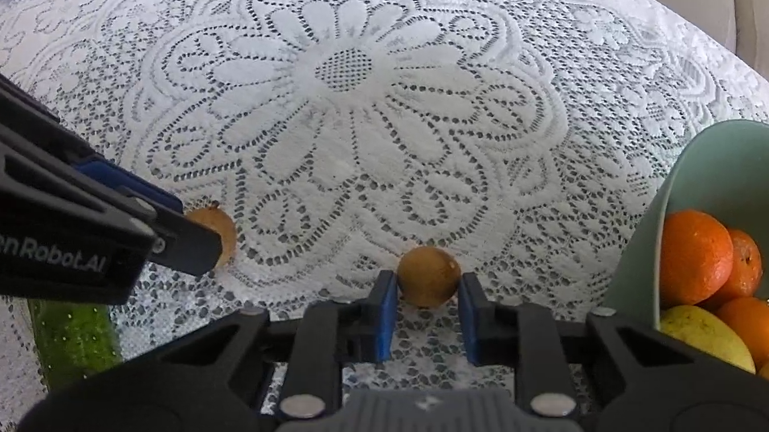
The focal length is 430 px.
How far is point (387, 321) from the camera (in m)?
0.11
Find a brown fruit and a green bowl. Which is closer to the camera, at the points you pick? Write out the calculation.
Brown fruit: at (427, 270), depth ~ 14.6 cm
Green bowl: at (756, 177), depth ~ 16.7 cm
Depths: 14.6 < 16.7
Answer: brown fruit
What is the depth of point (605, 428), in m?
0.05
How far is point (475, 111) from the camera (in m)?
0.24
